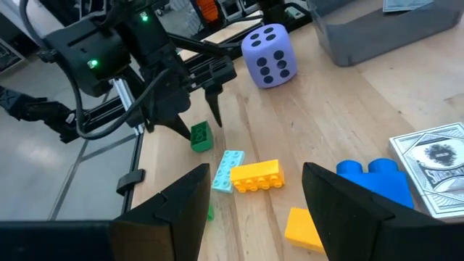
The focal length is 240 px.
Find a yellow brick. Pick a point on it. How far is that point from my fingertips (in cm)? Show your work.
Where the fingertips would meet: at (255, 171), depth ≈ 10.9 cm
Yellow brick: at (259, 175), depth ≈ 28.5 cm
Forward = object depth - fingertip depth = 28.5 - 10.9 = 17.6 cm
Right of the fingertips ≈ 2.2 cm
Down from the fingertips ≈ 3.4 cm
Straight-line distance = sqrt(forward^2 + right^2 + down^2) = sqrt(17.6^2 + 2.2^2 + 3.4^2) = 18.1 cm
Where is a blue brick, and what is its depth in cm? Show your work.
Pixel: (233, 159)
Edges: (220, 191), (235, 151)
Size in the image = sqrt((235 - 220)^2 + (191 - 151)^2) = 43 px
True size ≈ 6.4 cm
Distance from the camera = focal length * true size / size in the image = 240 * 6.4 / 43 = 35.7 cm
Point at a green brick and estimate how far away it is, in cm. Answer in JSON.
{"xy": [201, 135], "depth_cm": 38.9}
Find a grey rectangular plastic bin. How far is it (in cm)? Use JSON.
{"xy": [361, 32], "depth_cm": 33.2}
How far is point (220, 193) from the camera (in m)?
0.33
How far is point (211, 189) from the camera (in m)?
0.34
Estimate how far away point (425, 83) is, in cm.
30.0
